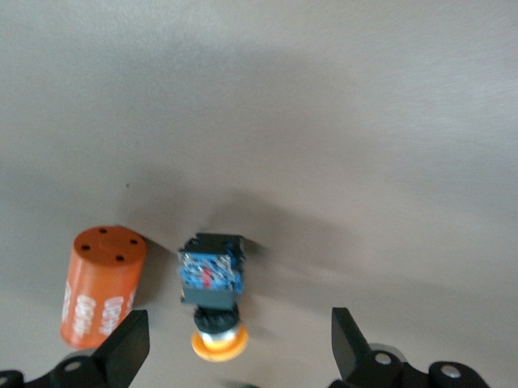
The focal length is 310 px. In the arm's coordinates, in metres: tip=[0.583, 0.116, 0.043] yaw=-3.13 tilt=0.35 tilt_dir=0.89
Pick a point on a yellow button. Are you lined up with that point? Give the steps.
Yellow button: at (213, 295)
Going straight down, the gripper lands at: (263, 262)
Offset right in the picture ≈ -0.026 m
Offset up in the picture ≈ -0.010 m
Picture right, in the arm's axes = (cos(yaw), sin(yaw)) = (cos(-3.13), sin(-3.13)) = (-1.000, -0.012)
Picture up, in the arm's axes = (-sin(yaw), cos(yaw)) = (0.012, -1.000)
Move = offset right * picture right + offset up * picture up = -0.026 * (-1.000, -0.012) + (-0.010) * (0.012, -1.000) = (0.026, 0.010) m
Target = tip + move = (0.583, 0.116) + (0.026, 0.010) = (0.609, 0.126) m
Distance to move = sqrt(0.026^2 + 0.010^2) = 0.028 m
Lined up (within 0.02 m)? 0.028 >= 0.02, so no
